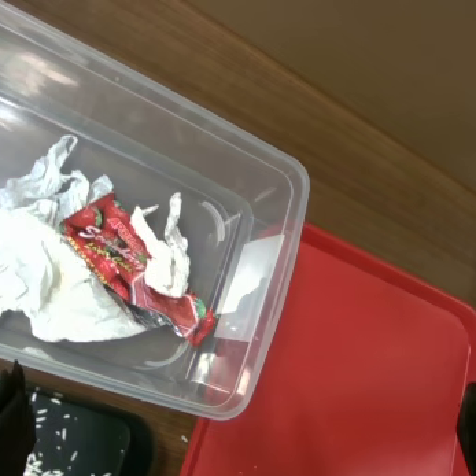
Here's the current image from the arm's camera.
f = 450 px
Is the red wrapper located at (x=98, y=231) to your left, gripper-wise?
(A) No
(B) Yes
(B) Yes
What three-part shift, in the hand's frame, reaches the red tray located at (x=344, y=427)?
(A) 9.2 centimetres left, then 25.8 centimetres up, then 22.6 centimetres forward
(B) 9.2 centimetres left, then 25.8 centimetres down, then 22.6 centimetres forward
(C) 9.2 centimetres right, then 25.8 centimetres down, then 22.6 centimetres forward
(D) 9.2 centimetres right, then 25.8 centimetres up, then 22.6 centimetres forward
(C) 9.2 centimetres right, then 25.8 centimetres down, then 22.6 centimetres forward
